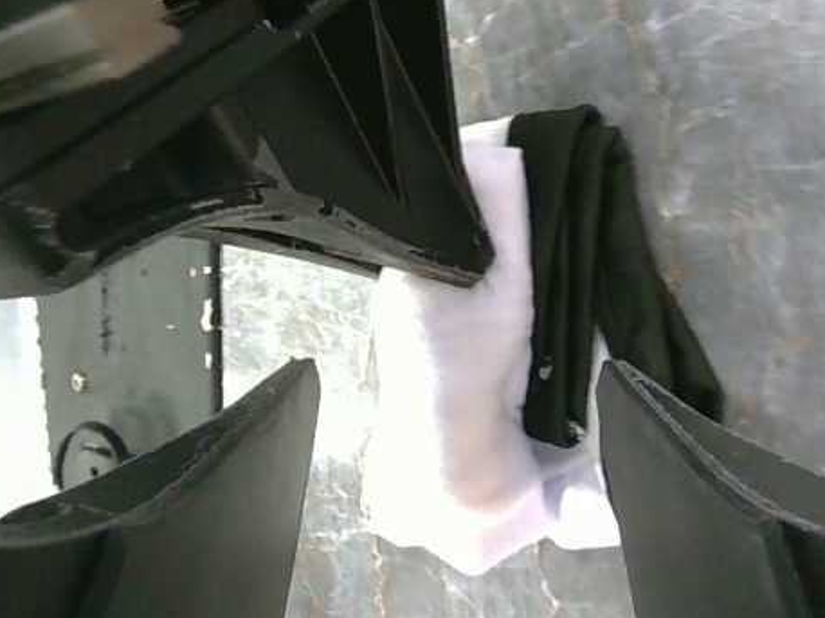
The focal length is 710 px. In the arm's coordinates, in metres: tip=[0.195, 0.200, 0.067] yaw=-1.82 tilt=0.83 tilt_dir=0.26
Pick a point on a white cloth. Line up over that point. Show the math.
White cloth: at (462, 487)
Where the gripper would land: (526, 339)
Error right in the image ~ -0.008 m
Error up in the image ~ -0.034 m
Image right, in the arm's axes = (cos(yaw), sin(yaw)) = (cos(-1.82), sin(-1.82)) = (-0.247, -0.969)
Image up, in the arm's axes = (-sin(yaw), cos(yaw)) = (0.969, -0.247)
Move = error right * image right + error up * image up = -0.008 * (-0.247, -0.969) + (-0.034) * (0.969, -0.247) = (-0.031, 0.016) m
Target = tip + move = (0.195, 0.200) + (-0.031, 0.016) = (0.164, 0.216) m
Distance to move = sqrt((-0.031)**2 + 0.016**2) = 0.035 m
Lined up already (within 0.02 m)? 0.035 >= 0.02, so no
